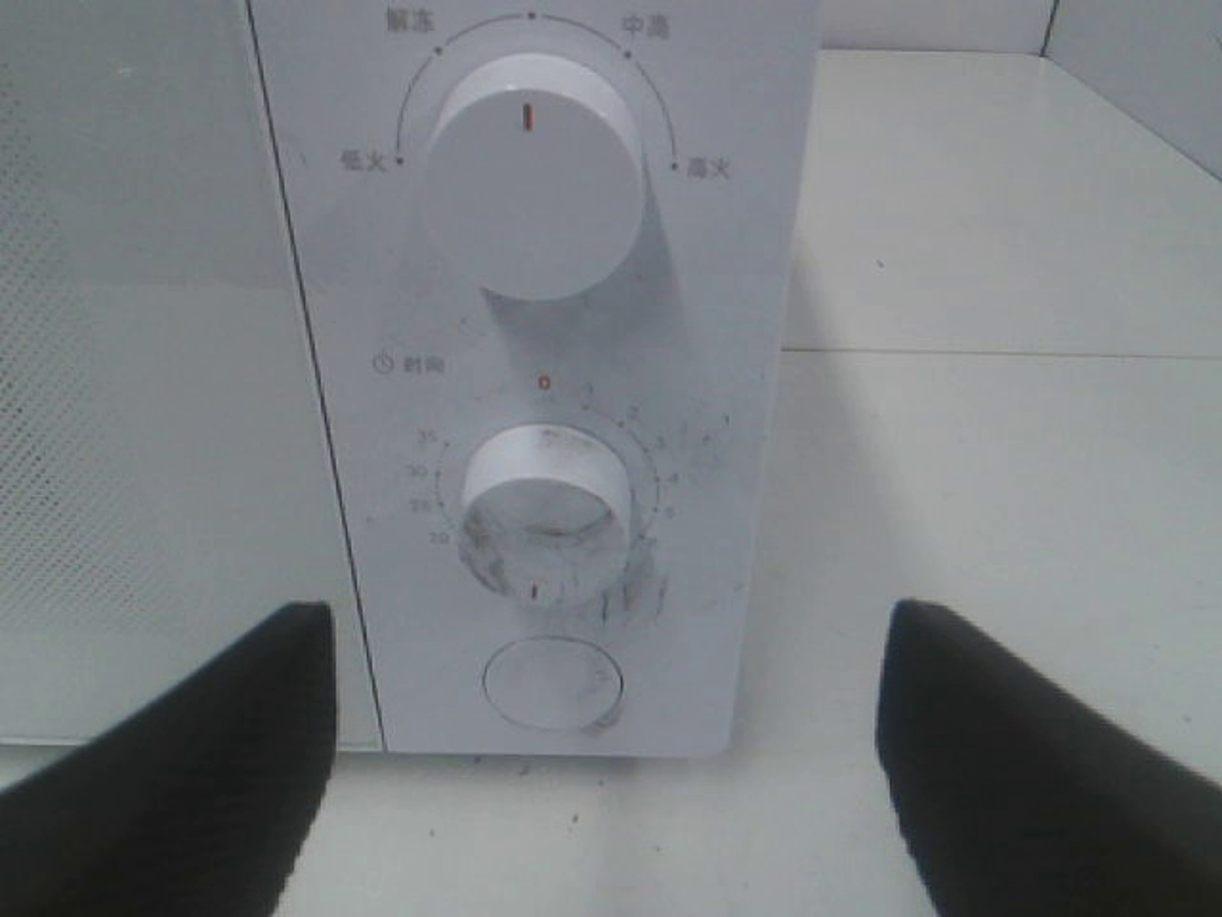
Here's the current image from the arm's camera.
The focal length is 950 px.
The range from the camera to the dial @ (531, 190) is 6 inches.
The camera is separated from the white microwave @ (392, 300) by 7 inches.
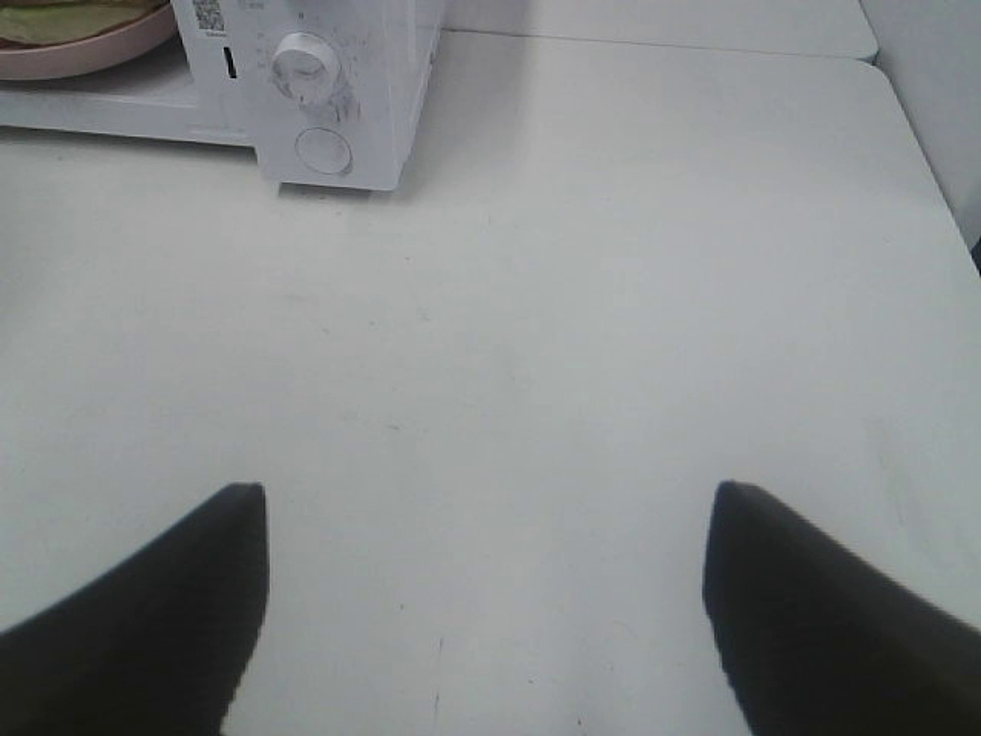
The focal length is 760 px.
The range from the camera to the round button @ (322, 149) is 20 inches.
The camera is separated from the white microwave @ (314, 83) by 17 inches.
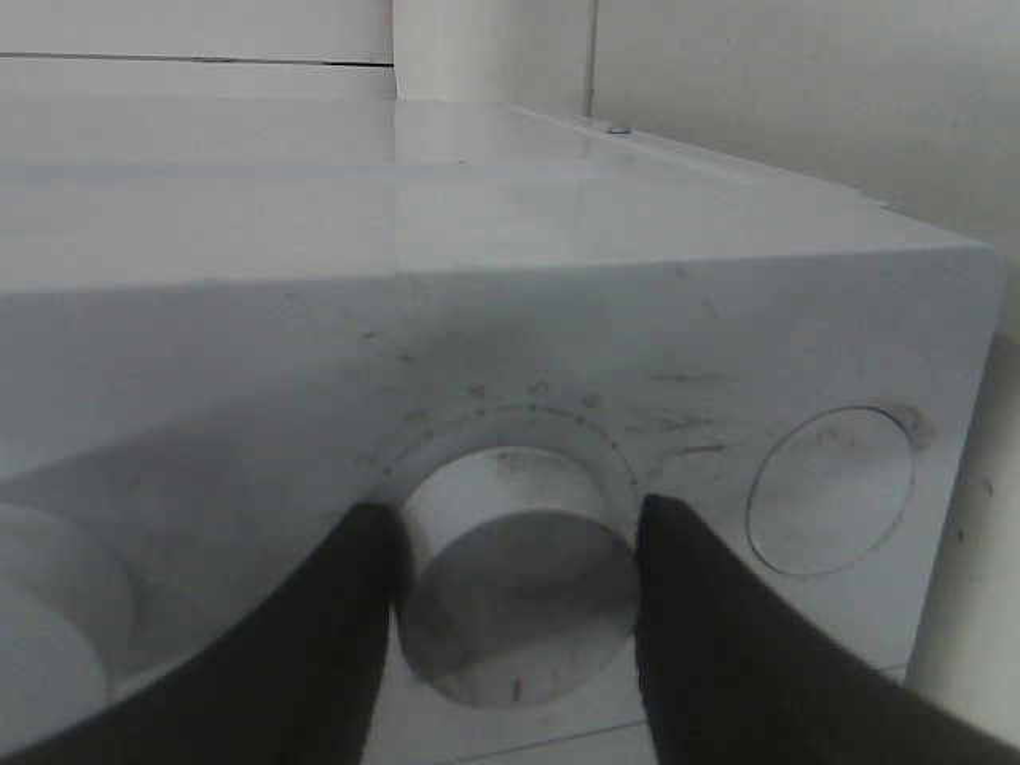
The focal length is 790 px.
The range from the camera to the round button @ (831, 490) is 6 inches.
